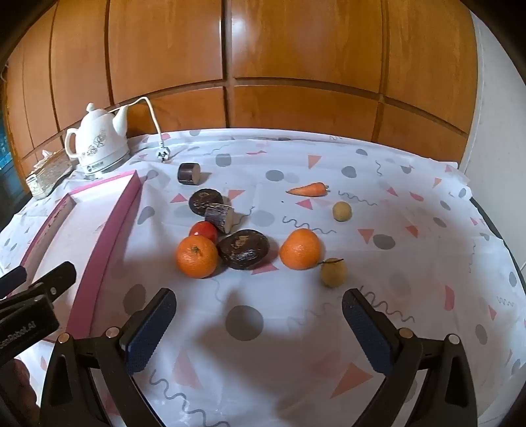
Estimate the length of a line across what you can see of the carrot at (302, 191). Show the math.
Physical size ≈ 6.0 cm
Endpoints: (288, 193), (327, 188)
Apparent size = √((327 - 288)² + (193 - 188)²) = 39 px
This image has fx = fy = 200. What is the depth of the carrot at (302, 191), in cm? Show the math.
Depth = focal length × physical size / apparent size = 200 × 6.0 / 39 = 30.8 cm
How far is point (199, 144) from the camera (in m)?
0.454
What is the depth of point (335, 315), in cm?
15.3
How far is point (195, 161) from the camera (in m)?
0.362
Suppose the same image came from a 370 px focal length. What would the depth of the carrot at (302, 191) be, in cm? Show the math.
Depth = focal length × physical size / apparent size = 370 × 6.0 / 39 = 56.9 cm
